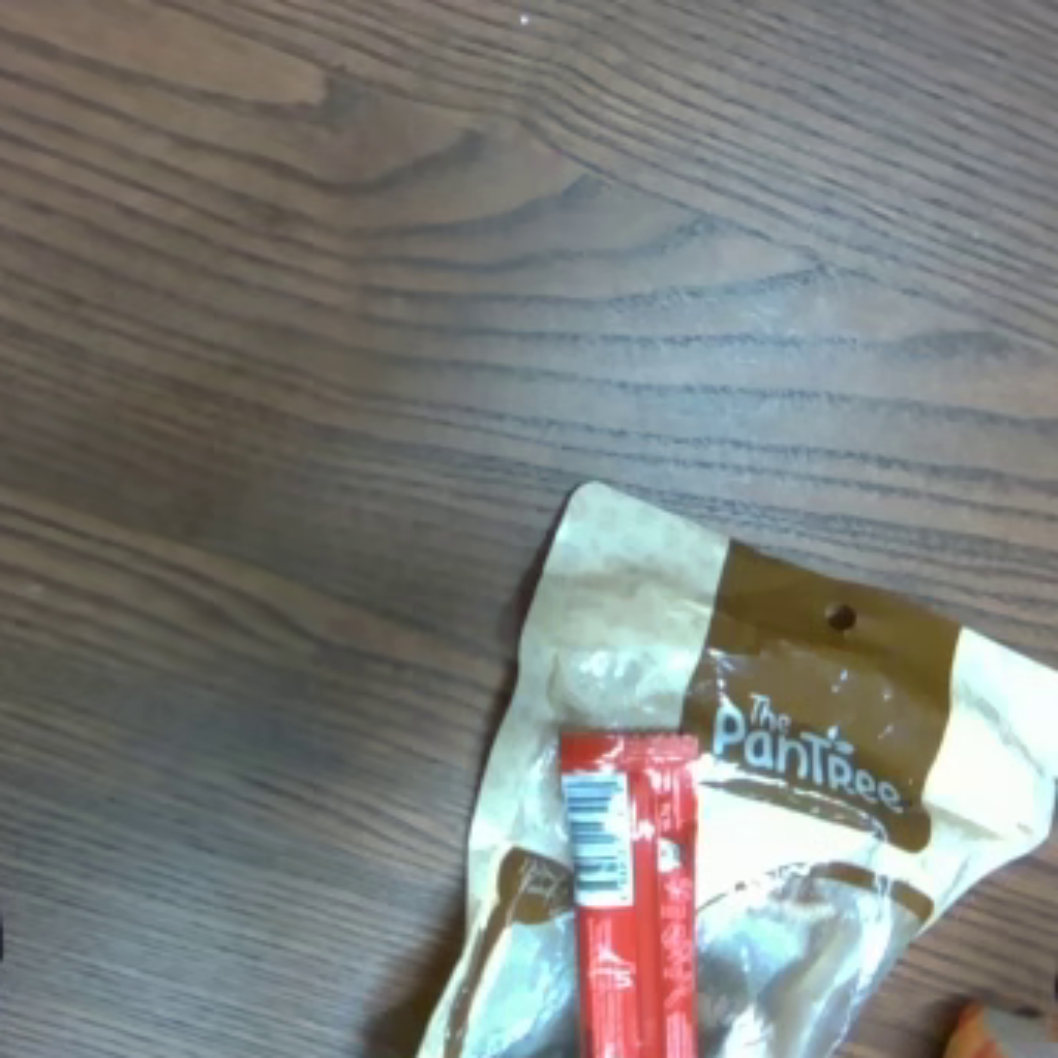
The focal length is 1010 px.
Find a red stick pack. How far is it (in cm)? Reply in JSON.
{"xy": [625, 771], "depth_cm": 24.4}
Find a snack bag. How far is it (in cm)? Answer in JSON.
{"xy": [879, 727], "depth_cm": 25.7}
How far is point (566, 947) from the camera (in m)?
0.262
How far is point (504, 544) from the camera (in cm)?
26.4
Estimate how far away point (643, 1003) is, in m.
0.246
